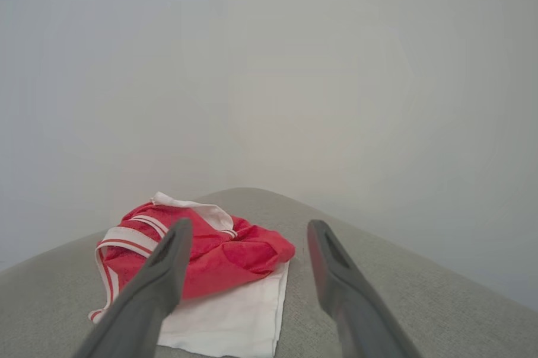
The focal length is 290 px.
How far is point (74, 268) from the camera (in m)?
0.371
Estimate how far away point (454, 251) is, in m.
0.415
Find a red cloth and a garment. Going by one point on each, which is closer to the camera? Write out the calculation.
Red cloth: at (237, 254), depth ~ 30.2 cm
Garment: at (224, 322), depth ~ 27.1 cm
Compare the depths: 27.1 < 30.2
Answer: garment
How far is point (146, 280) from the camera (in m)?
0.078
